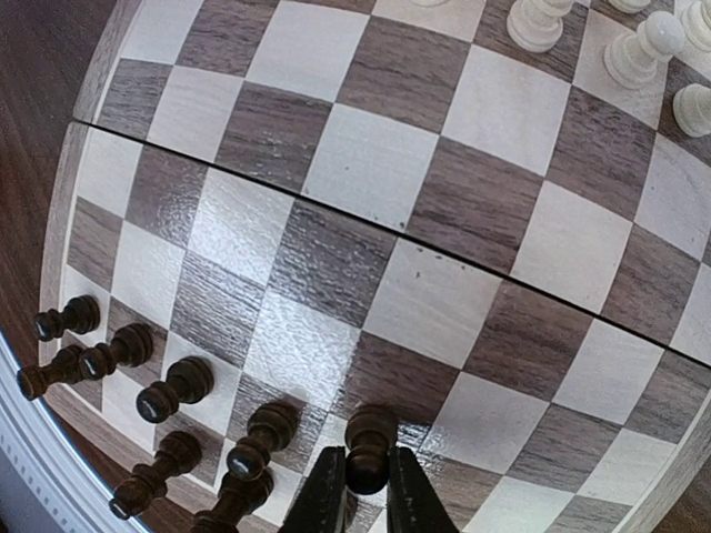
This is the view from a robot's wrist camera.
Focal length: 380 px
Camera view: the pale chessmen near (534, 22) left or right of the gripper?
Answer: right
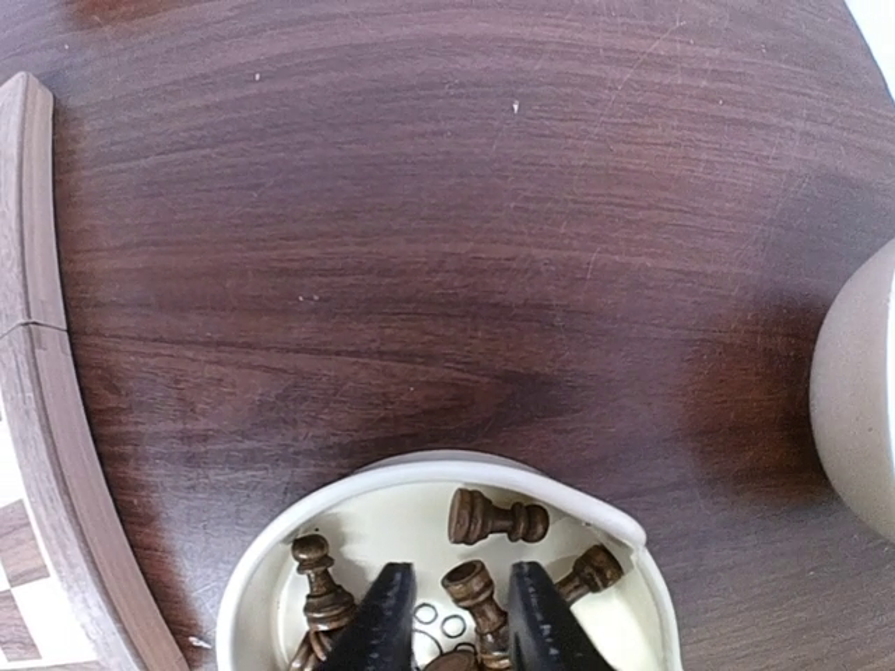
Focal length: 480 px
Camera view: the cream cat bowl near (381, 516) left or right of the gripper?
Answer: left
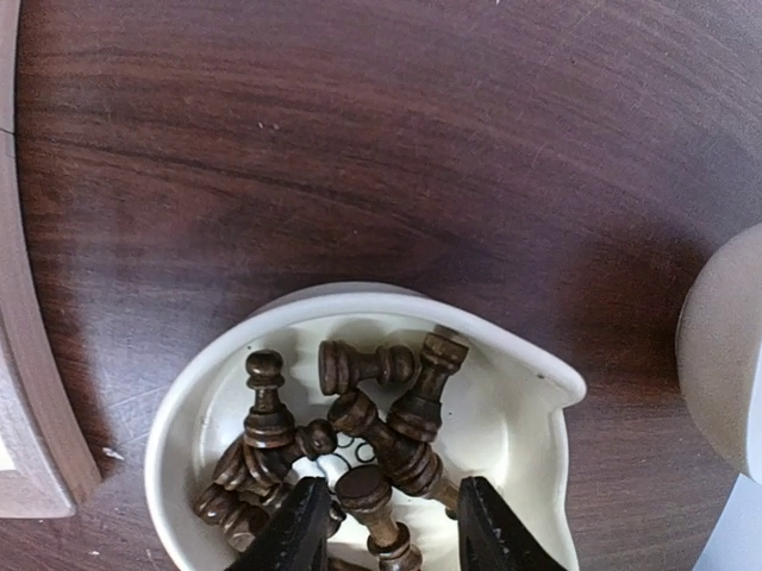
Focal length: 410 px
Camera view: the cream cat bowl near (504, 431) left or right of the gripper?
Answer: right
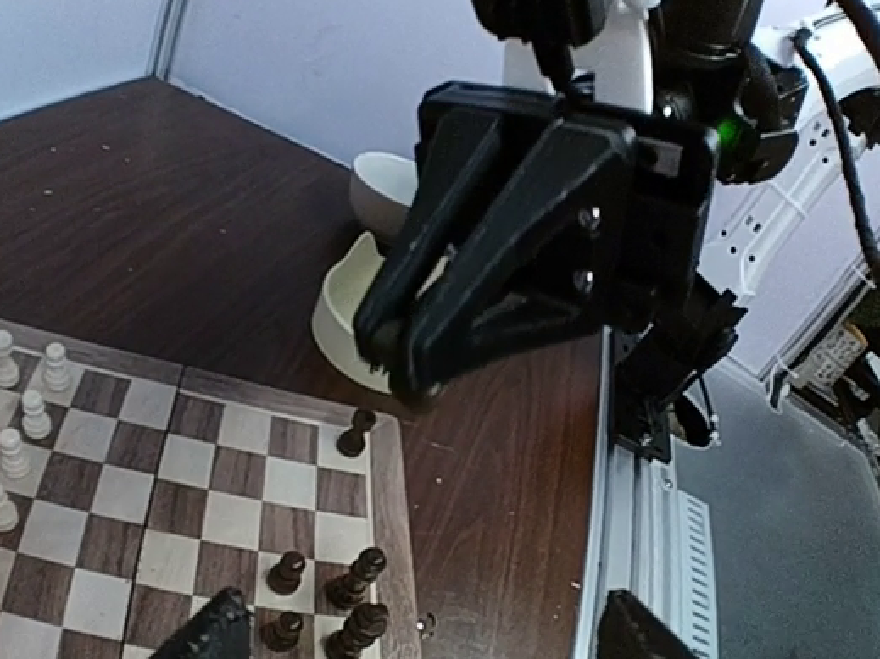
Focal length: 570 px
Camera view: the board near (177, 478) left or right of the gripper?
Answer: left
